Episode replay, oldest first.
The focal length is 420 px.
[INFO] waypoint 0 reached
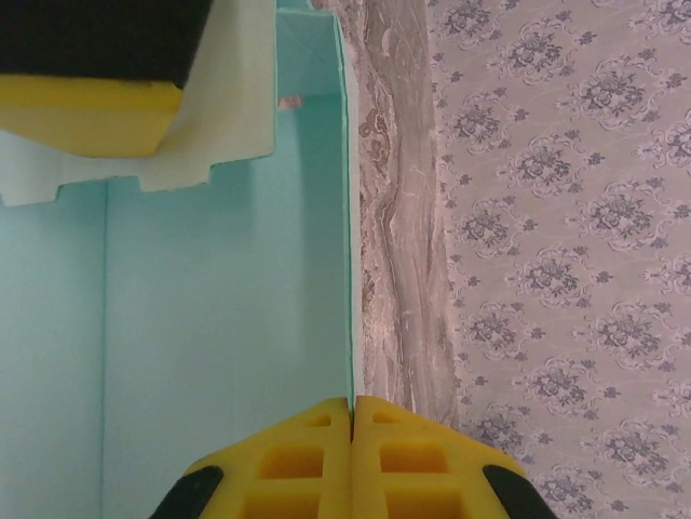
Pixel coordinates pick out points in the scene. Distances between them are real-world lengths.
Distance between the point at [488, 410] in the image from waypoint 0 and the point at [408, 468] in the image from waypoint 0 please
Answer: 45.9 centimeters
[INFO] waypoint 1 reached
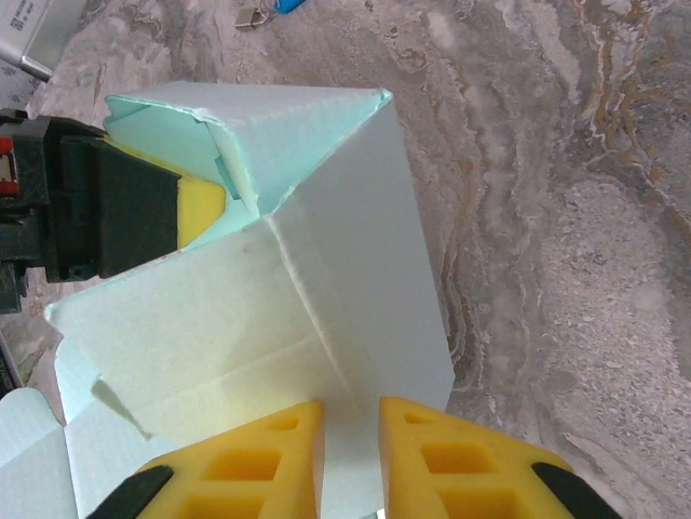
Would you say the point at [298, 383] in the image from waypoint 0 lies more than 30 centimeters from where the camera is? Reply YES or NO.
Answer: NO
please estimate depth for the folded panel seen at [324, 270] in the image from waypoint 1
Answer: 8.3 centimeters
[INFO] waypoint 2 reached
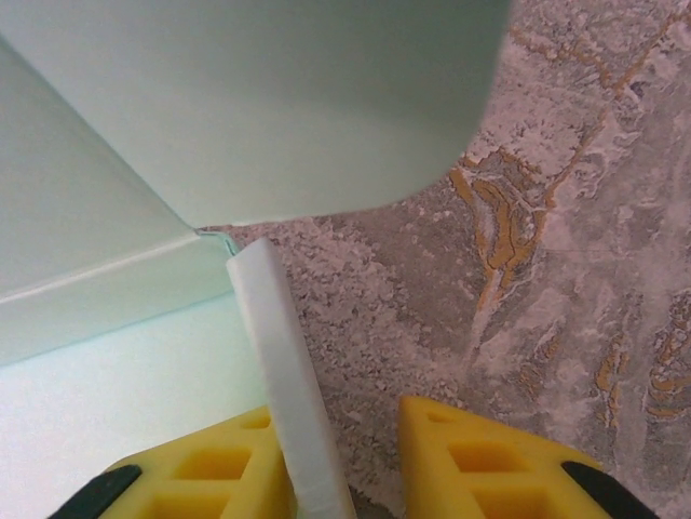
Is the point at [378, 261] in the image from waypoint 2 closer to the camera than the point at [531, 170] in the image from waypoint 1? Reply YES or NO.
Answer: YES
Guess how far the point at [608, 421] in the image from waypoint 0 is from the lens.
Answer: 41.8 centimeters
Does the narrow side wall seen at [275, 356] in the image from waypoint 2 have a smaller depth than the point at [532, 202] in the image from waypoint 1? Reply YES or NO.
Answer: YES
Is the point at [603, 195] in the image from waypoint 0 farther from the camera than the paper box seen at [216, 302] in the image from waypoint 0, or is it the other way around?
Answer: the point at [603, 195] in the image from waypoint 0
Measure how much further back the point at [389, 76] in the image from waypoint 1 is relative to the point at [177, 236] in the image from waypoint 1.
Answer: 8.1 centimeters
